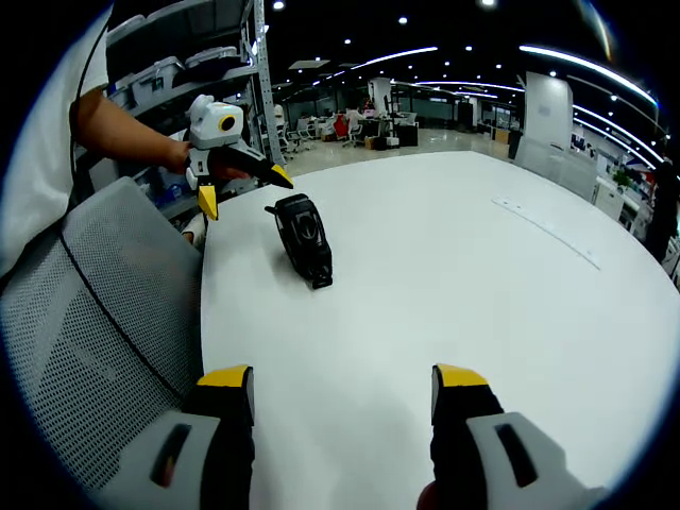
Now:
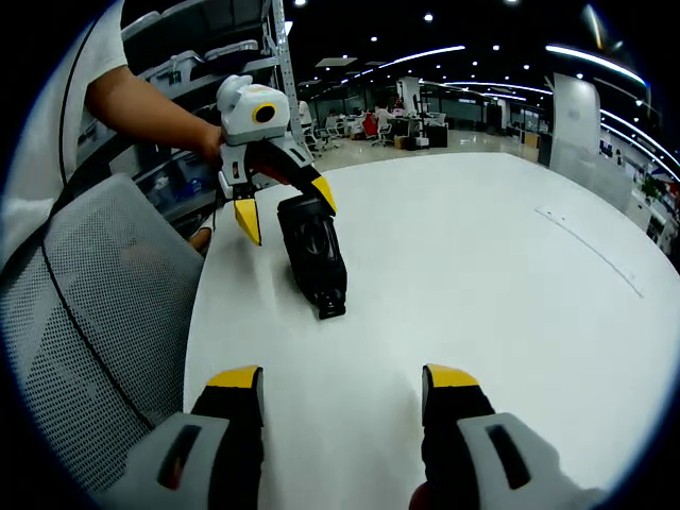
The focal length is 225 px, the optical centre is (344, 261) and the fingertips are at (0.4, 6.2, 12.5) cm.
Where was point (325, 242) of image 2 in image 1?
[315, 230]
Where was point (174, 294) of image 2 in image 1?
[179, 287]
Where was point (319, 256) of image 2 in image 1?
[311, 240]
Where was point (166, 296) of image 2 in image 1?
[171, 290]
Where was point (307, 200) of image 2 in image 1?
[299, 199]
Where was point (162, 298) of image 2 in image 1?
[167, 291]
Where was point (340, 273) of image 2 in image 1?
[326, 254]
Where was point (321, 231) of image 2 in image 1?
[312, 221]
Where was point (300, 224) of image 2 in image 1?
[296, 216]
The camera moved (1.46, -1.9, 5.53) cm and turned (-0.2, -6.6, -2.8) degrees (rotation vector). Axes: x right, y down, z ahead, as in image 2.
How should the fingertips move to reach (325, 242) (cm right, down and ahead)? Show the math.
Same point in image 1: (315, 230)
Lens distortion: small
Corrected for the turn = (315, 230) rotated by (0.2, 6.6, 2.8) degrees = (343, 229)
Shift in x = 343 - 325 = 18 px
Pixels from centre = 343 - 344 = -1 px
Depth = (focal length × move right - pixels from centre × move ahead) / shift = (225 × 1.46 - (-1) × 5.53) / 18 = (328.5 - (-5.53)) / 18 = 334.03 / 18 = 18.6 cm
Right of the camera = (x - centre x) × depth / focal length = (325 - 344) × 18.6 / 225 = -1.6 cm
Down from the camera = (y - centre y) × depth / focal length = (242 - 261) × 18.6 / 225 = -1.6 cm
From the fingertips = (right, down, depth) - fingertips = (-1.6, -1.6, 18.6) - (0.4, 6.2, 12.5) = (-2.0, -7.8, 6.1) cm
If I closed now, would that point be between the fingertips? no
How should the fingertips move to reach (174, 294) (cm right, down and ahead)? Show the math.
Same point in image 1: (179, 287)
Lens distortion: too large to triangulate
Depth ≈ 21.7 cm
Right of the camera ≈ -20.9 cm
Down from the camera ≈ 4.1 cm
From the fingertips = (right, down, depth) - fingertips = (-20.9, 4.1, 21.7) - (0.4, 6.2, 12.5) = (-21.3, -2.1, 9.2) cm
If I closed now, would that point be between the fingertips? no
